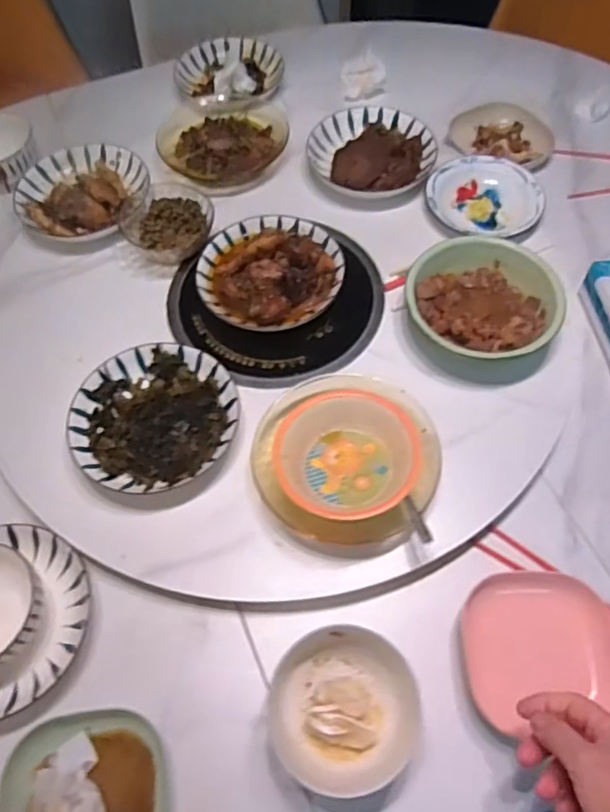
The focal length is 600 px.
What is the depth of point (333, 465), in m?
0.559
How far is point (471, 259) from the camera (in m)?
0.678
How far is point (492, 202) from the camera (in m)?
0.805
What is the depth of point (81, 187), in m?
0.807
